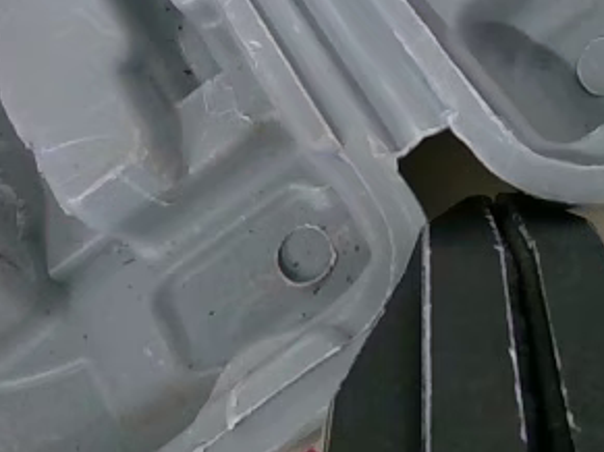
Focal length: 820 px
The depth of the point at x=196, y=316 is 11.2 cm.
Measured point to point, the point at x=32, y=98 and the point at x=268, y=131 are 3.4 cm apart.
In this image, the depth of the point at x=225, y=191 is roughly 11.0 cm.
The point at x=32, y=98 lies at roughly 11.5 cm from the camera.
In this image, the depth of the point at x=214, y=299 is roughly 11.1 cm.
